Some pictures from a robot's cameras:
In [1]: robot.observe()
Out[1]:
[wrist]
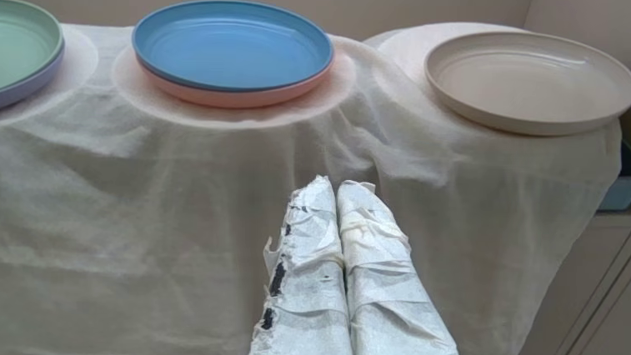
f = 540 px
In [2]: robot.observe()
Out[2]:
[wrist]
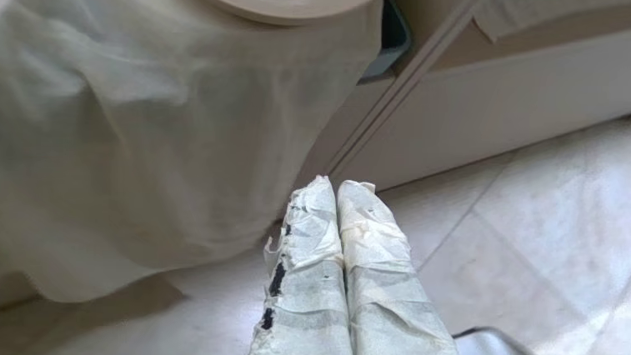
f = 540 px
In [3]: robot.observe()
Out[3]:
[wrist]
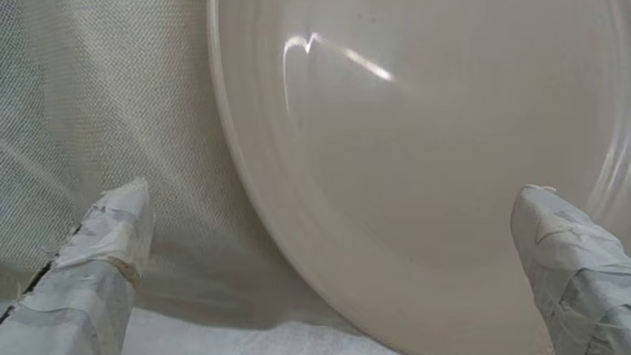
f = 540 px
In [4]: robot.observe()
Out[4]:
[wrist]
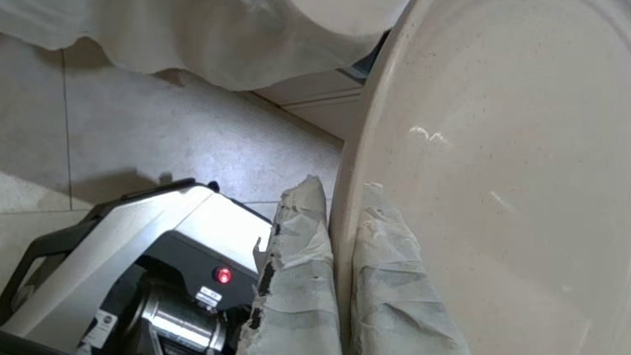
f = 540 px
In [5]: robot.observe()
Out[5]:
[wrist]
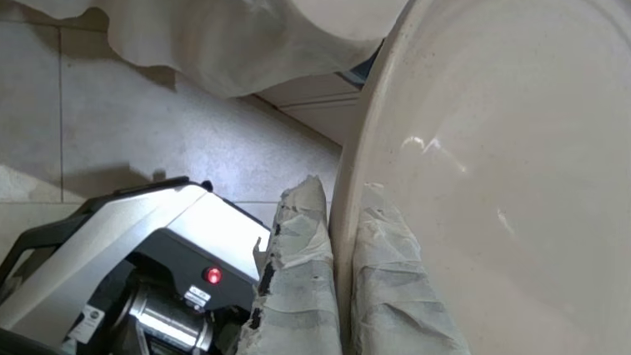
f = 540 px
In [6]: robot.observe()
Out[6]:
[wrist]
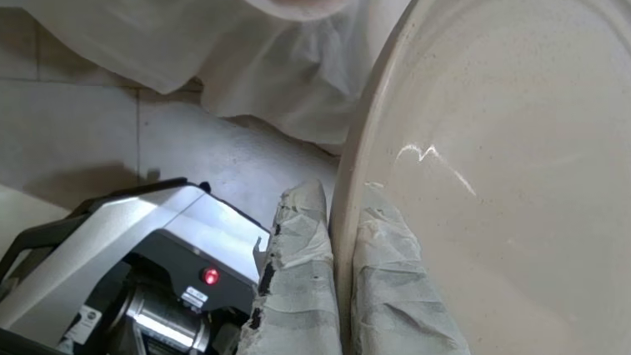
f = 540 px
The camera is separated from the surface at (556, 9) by 18.4 cm.
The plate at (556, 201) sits 19.2 cm from the camera.
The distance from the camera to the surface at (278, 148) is 123.2 cm.
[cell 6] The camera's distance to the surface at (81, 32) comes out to 70.9 cm.
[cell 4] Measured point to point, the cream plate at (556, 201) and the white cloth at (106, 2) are 72.2 cm apart.
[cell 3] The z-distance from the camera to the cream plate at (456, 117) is 20.4 cm.
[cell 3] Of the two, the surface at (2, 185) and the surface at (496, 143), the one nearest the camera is the surface at (2, 185).
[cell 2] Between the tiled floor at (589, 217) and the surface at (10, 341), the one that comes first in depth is the surface at (10, 341).
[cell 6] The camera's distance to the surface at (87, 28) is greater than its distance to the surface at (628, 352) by 50.0 cm.
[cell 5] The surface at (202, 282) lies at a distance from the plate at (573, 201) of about 81.7 cm.
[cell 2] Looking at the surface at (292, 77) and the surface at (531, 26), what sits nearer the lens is the surface at (292, 77).
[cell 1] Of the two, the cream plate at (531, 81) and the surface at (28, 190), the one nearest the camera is the surface at (28, 190).
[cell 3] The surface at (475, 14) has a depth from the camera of 20.6 cm.
